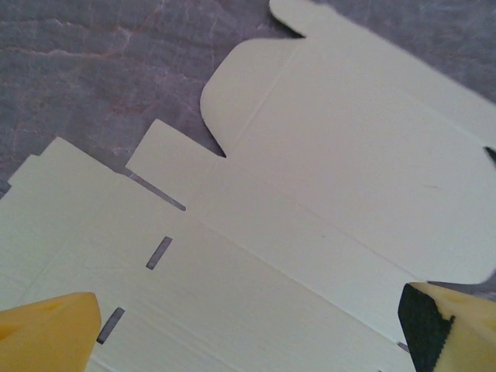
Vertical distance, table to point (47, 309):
98 millimeters
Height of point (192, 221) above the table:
0 millimeters
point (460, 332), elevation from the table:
117 millimeters
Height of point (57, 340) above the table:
99 millimeters
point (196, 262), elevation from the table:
0 millimeters
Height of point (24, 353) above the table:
110 millimeters
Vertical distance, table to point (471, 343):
120 millimeters
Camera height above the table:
184 millimeters
